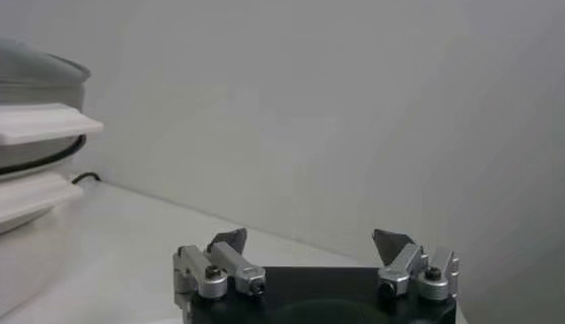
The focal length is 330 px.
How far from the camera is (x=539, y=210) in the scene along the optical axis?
457 mm

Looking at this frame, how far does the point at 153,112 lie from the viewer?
57.4cm

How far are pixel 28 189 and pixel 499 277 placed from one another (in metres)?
0.595

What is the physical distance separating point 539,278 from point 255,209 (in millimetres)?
447

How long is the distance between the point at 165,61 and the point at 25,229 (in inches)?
13.45

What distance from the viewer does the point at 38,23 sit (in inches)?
22.98

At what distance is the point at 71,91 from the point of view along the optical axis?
0.294 metres

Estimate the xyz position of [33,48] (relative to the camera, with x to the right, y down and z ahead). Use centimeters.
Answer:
(-43.7, -20.1, 59.5)

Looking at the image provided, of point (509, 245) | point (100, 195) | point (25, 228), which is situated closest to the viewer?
point (25, 228)

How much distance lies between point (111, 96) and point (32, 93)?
13.87 inches

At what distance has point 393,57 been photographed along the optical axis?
46.5 centimetres

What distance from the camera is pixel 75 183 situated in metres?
0.540

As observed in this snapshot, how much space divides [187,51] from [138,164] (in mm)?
219

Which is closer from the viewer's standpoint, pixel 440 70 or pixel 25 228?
pixel 25 228

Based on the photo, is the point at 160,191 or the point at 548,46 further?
the point at 160,191

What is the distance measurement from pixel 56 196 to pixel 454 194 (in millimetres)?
486

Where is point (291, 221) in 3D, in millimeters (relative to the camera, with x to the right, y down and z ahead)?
(16, 99, 558)

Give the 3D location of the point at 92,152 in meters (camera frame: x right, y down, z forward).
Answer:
(-0.346, -0.018, 0.617)

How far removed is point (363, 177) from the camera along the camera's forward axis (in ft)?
1.681

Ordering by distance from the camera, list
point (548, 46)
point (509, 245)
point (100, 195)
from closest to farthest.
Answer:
point (548, 46), point (509, 245), point (100, 195)

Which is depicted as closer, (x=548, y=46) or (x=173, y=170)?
(x=548, y=46)

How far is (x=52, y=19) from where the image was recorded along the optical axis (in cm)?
57.7

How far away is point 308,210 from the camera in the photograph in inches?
21.51
